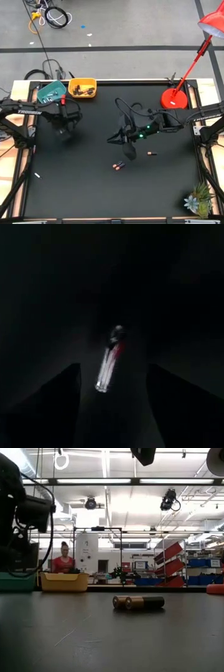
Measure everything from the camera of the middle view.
Prompt: How far away is the battery at (109, 364) from the hand's fingertips? Answer in a sentence.
Response: The battery at (109, 364) is 0.014 metres away.

